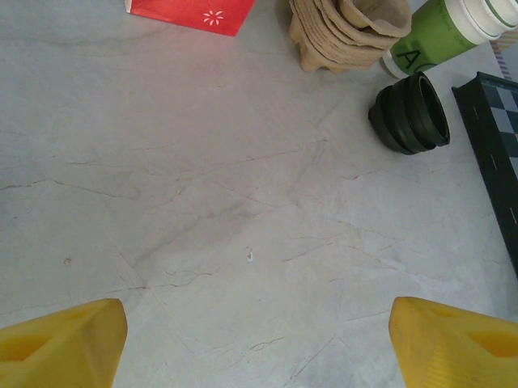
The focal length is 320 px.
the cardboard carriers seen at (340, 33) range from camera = 0.301 m
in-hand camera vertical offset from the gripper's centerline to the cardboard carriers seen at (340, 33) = 0.079 m up
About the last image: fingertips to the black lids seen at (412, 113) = 0.323 m
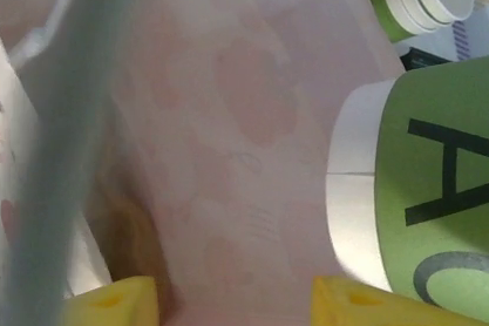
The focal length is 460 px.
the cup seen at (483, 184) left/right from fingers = 0.050 m to the right
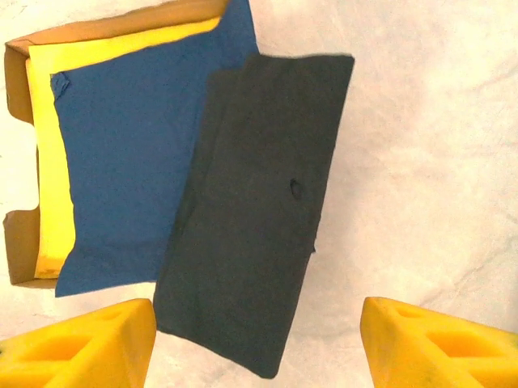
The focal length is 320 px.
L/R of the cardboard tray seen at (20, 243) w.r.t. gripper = Left
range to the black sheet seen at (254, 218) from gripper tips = 0.114 m
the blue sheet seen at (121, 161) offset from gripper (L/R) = 0.113 m to the left
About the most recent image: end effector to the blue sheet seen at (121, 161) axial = 0.186 m
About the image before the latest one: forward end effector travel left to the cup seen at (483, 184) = 0.009 m
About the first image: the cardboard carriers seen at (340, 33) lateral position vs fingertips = 0.082 m to the right
